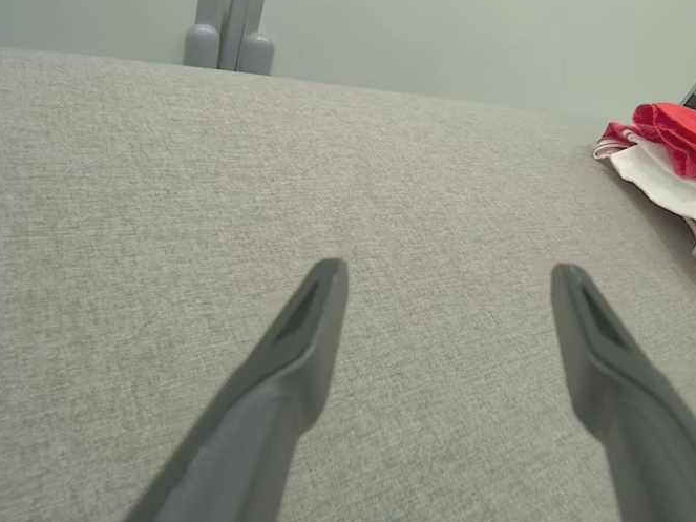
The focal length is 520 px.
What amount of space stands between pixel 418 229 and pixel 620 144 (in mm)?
262

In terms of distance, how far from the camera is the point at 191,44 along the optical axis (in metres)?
0.665

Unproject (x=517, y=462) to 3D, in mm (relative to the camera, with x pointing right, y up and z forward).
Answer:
(62, -74, 182)

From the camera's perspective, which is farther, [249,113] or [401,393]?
[249,113]

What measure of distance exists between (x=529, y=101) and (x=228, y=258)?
2.867ft

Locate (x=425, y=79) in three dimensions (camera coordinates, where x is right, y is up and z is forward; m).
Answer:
(0.128, 0.300, 0.825)

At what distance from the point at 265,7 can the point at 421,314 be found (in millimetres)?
586

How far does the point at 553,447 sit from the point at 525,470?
18 mm

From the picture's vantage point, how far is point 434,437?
0.179 m

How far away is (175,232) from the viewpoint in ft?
0.697

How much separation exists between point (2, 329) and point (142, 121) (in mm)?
131

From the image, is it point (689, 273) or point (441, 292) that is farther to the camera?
point (689, 273)

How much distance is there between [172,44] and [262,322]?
582 millimetres

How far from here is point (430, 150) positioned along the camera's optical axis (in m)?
0.331

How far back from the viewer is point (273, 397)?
75 millimetres

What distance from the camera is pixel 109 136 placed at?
0.809 ft

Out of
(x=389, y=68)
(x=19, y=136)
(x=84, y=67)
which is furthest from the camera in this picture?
(x=389, y=68)

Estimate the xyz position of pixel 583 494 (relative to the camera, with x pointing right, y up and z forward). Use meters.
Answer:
(0.088, -0.088, 0.181)

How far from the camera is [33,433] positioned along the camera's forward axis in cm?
14.9

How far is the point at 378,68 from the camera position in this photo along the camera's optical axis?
0.786 metres

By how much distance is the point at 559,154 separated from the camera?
40.3cm

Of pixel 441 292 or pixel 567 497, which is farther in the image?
pixel 441 292

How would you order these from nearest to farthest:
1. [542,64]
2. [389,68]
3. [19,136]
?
[19,136]
[389,68]
[542,64]
